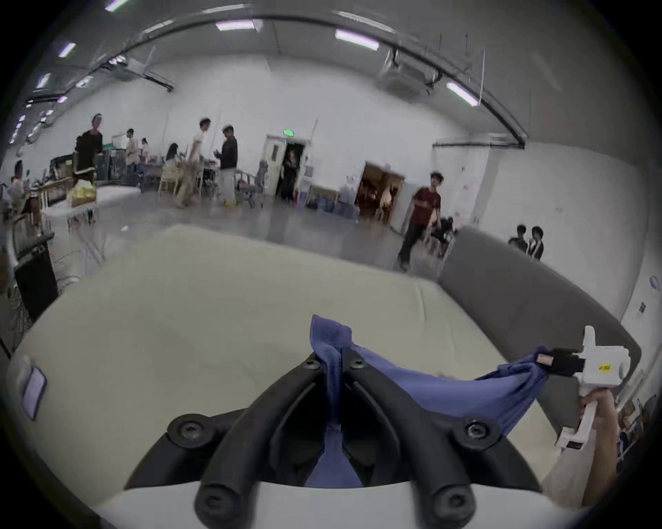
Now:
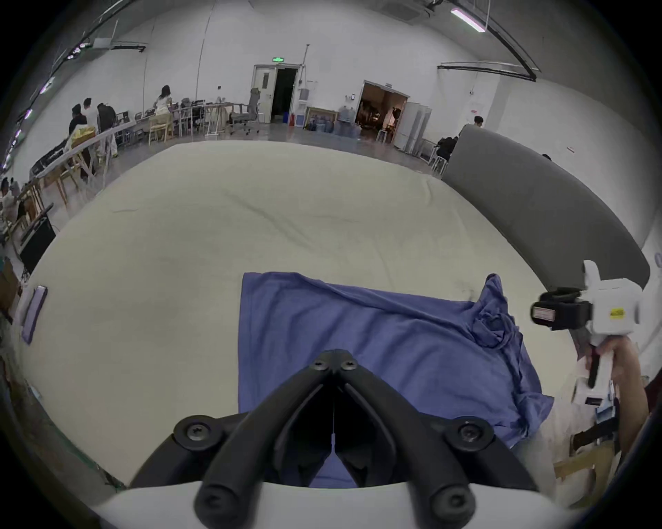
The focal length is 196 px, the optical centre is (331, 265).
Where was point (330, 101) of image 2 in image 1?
[333, 180]
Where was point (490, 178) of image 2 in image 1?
[488, 287]
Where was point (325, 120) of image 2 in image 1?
[326, 200]
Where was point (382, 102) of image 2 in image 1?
[381, 180]
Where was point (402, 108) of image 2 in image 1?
[399, 187]
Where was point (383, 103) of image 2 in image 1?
[382, 181]
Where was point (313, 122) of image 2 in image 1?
[315, 201]
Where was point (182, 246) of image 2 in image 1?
[184, 406]
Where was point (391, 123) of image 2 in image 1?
[388, 201]
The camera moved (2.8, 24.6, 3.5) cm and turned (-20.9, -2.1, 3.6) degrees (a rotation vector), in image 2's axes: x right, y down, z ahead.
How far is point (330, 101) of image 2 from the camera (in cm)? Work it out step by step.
Same point in image 1: (333, 180)
Lens distortion: too large to triangulate
Depth ≈ 481.7 cm
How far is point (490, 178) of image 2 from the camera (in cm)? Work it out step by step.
Same point in image 1: (488, 287)
Lens distortion: too large to triangulate
Depth ≈ 80.8 cm
